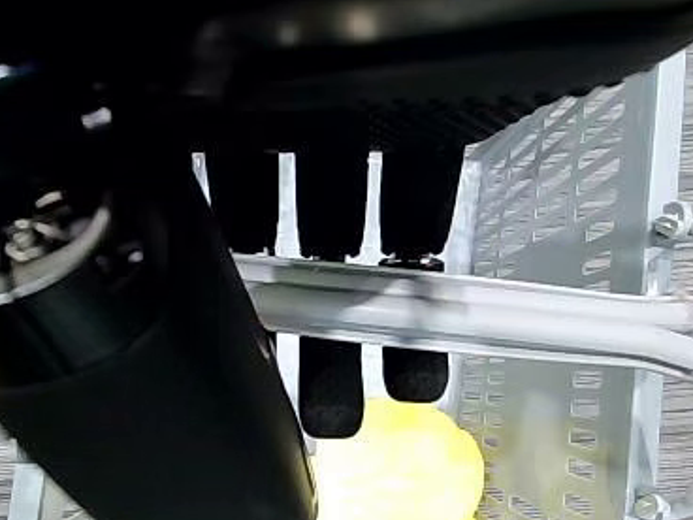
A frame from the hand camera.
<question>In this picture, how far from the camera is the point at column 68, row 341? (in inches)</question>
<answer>about 2.2 in</answer>
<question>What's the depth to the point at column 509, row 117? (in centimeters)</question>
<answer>about 7.2 cm</answer>
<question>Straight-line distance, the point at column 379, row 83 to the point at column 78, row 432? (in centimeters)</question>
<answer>about 5.3 cm</answer>
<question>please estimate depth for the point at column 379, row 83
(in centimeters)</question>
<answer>about 5.9 cm</answer>
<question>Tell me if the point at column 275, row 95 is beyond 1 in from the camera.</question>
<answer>yes</answer>
